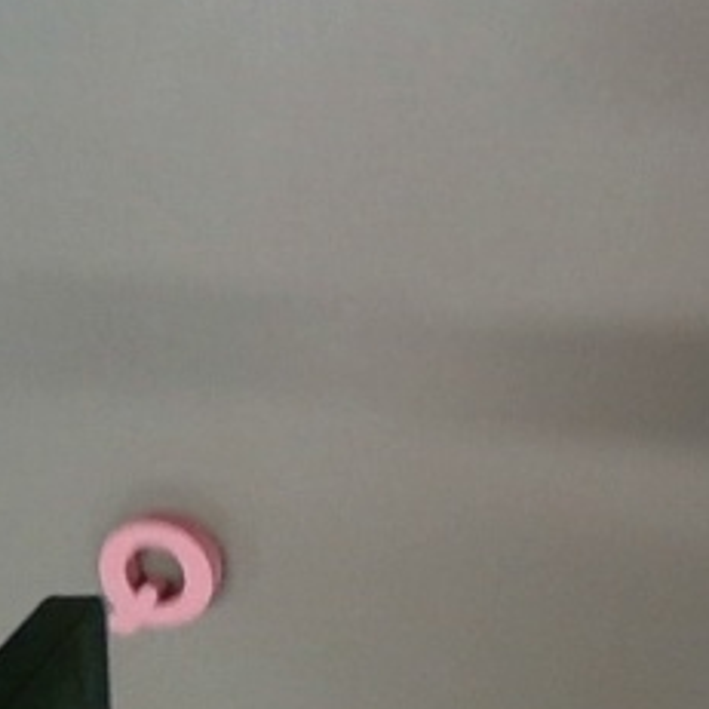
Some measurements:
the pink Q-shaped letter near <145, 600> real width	3.4 centimetres
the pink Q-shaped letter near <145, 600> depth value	32.4 centimetres
